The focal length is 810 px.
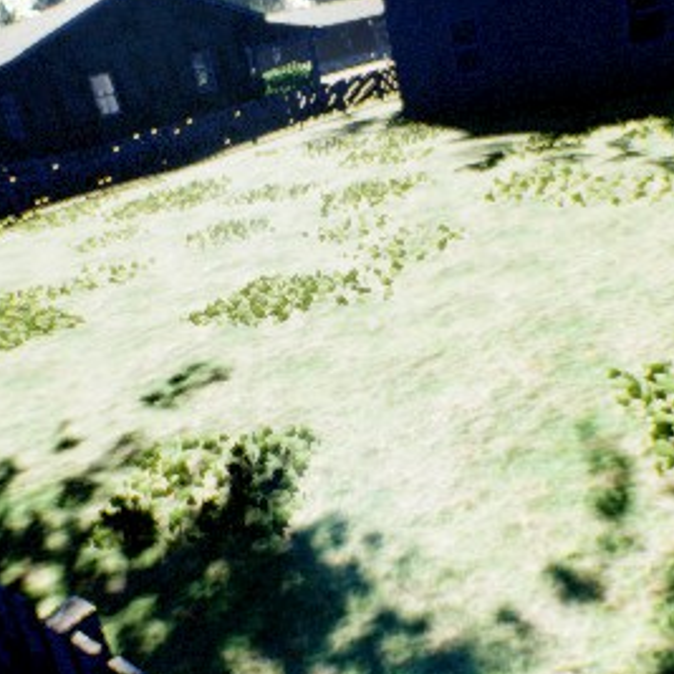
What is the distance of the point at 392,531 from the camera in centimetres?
470

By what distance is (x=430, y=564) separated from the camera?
171 inches

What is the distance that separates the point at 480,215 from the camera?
37.4ft

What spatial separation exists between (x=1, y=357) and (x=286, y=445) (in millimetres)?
5462

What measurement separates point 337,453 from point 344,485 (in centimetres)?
47

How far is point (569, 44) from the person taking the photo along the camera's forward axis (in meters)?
20.9

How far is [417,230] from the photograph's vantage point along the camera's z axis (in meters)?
11.4

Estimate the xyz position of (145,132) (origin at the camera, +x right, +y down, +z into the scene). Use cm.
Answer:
(-767, -811, 3172)

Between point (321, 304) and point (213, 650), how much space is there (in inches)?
214

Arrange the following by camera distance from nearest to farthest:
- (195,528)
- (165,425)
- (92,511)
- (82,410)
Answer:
1. (195,528)
2. (92,511)
3. (165,425)
4. (82,410)

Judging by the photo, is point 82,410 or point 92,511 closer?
point 92,511

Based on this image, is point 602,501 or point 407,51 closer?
point 602,501

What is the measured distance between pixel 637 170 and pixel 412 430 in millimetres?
7858

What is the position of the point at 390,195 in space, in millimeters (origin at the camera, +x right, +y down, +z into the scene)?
(902, -2490, 14228)

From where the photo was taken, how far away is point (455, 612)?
13.0 feet

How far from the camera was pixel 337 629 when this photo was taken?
4.02 meters

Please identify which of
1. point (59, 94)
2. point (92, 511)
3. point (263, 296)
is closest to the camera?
point (92, 511)

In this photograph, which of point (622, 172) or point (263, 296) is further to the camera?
point (622, 172)

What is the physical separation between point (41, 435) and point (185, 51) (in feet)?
95.0

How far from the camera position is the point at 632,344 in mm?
6390

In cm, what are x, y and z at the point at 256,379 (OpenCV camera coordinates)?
(-75, 39, 738)

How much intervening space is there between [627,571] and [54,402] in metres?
5.82

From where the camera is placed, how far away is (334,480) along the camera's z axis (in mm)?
5380
